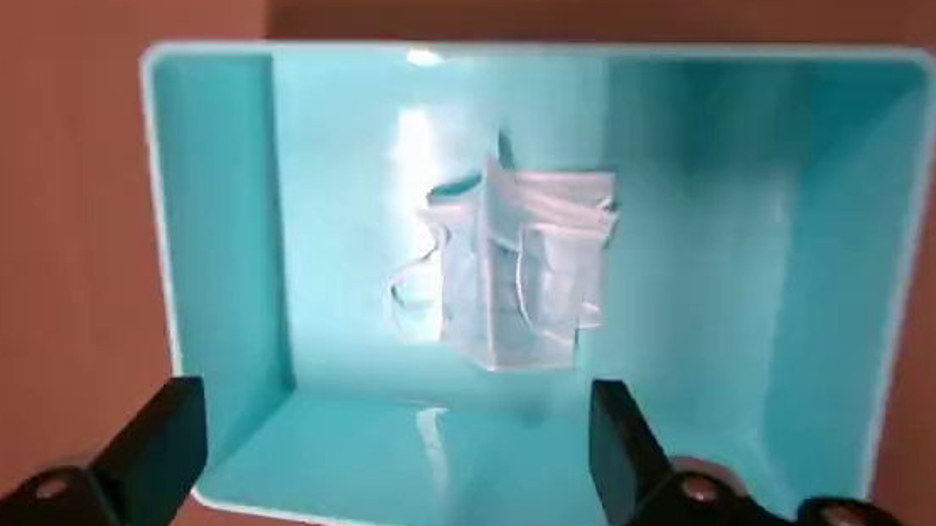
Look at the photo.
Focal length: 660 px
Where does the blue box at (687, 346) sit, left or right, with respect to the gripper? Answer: Right
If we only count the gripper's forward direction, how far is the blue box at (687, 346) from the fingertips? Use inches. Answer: 8.5in
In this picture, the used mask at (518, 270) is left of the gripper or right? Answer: Right
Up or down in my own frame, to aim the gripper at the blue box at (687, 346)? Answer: Down
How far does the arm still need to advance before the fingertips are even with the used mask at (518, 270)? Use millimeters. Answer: 222mm
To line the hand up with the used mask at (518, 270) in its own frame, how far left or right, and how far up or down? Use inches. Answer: Right 2.1in, down 1.2in
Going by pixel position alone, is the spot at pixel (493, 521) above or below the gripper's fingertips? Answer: Below
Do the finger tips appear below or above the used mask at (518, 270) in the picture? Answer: Below
